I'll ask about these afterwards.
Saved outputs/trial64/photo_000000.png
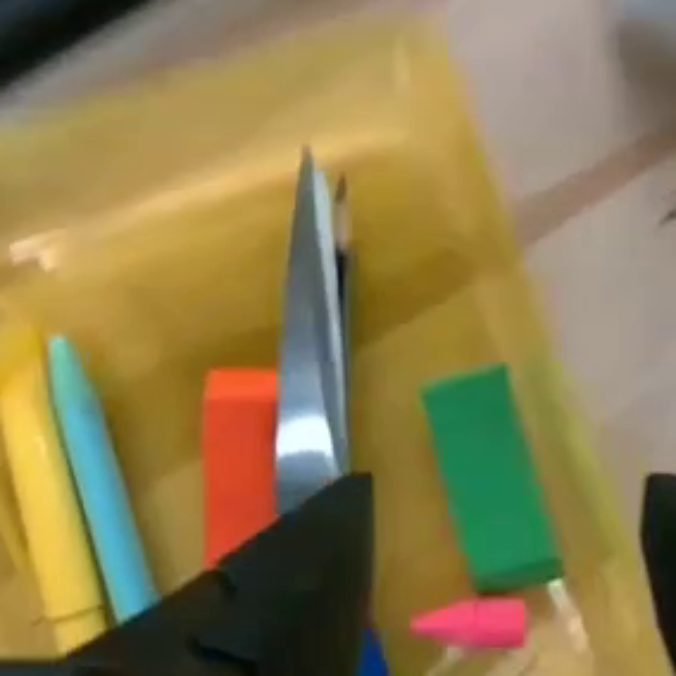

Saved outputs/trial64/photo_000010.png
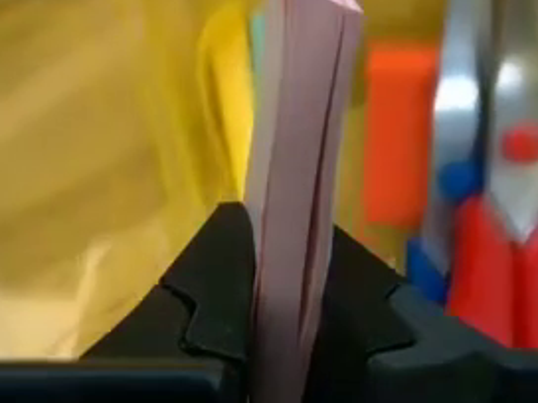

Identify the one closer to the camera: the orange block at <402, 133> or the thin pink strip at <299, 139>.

the thin pink strip

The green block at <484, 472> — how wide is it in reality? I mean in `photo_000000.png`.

1.9 cm

